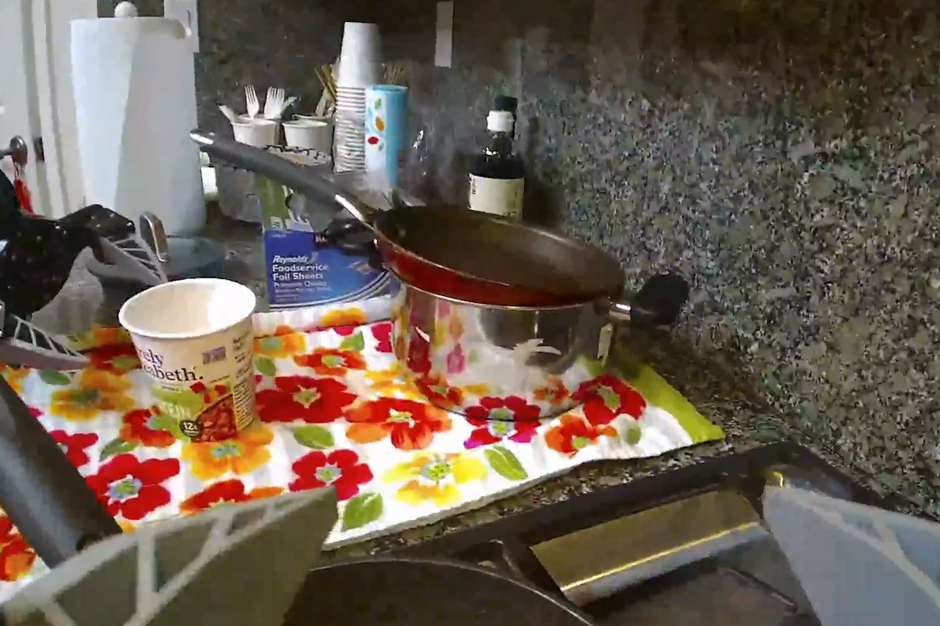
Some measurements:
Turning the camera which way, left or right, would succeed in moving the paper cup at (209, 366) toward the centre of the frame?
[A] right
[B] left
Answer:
[B]
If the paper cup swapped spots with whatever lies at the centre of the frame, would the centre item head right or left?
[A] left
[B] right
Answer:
[A]
